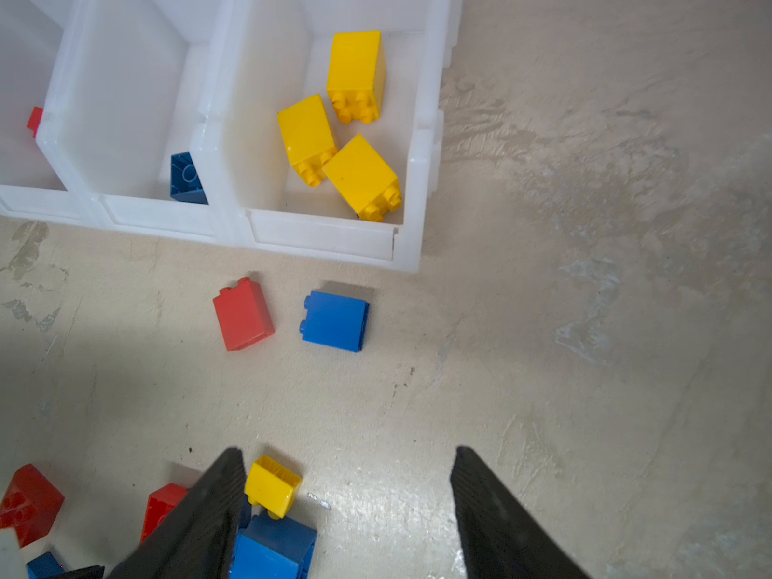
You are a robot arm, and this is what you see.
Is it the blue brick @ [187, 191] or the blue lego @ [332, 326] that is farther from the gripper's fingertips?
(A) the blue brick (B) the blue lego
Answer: A
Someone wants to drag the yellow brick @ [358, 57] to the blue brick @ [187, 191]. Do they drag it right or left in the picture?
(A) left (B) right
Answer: A
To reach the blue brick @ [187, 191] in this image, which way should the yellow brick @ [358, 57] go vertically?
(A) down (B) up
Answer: A
